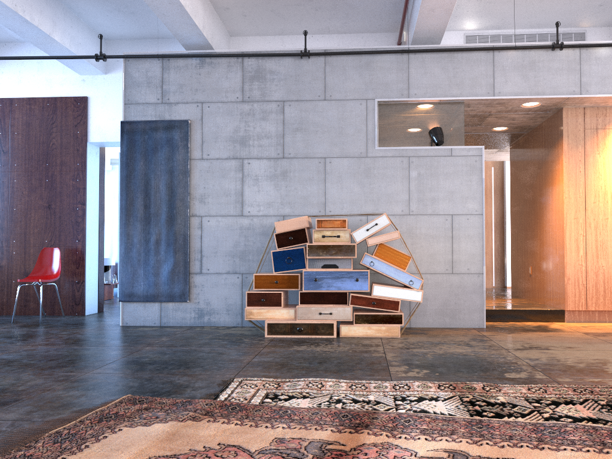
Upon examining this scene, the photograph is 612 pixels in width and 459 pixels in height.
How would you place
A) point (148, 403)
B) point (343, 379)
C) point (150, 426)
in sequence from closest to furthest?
point (150, 426) → point (148, 403) → point (343, 379)

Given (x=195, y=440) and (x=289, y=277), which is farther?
(x=289, y=277)

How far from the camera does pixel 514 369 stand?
395 cm

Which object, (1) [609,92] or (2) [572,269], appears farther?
(2) [572,269]

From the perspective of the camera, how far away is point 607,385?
347 cm

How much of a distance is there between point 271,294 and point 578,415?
3.51 m

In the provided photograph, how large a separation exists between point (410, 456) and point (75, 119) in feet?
23.7

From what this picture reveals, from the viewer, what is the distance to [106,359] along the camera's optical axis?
4367 mm

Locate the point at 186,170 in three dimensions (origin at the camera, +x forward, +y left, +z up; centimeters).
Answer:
(643, 172, 86)

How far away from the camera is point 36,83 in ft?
25.2

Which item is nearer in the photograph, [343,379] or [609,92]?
[343,379]

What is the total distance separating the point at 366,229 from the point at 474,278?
159 centimetres

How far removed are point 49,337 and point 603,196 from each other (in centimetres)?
663

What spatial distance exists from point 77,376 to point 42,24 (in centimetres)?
447

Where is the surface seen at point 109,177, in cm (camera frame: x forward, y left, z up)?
(1625, 674, 196)

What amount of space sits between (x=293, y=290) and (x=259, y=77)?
8.61ft

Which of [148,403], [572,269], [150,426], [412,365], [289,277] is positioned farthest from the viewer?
[572,269]

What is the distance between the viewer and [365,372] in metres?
3.88

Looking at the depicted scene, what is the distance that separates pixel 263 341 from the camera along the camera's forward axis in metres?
5.25

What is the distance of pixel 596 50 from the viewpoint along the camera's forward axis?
6.21 metres

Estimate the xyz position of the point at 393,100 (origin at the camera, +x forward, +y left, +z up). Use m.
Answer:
(6.37, -0.78, 1.69)

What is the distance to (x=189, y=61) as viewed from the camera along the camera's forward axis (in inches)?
256

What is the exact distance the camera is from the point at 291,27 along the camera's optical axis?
284 inches
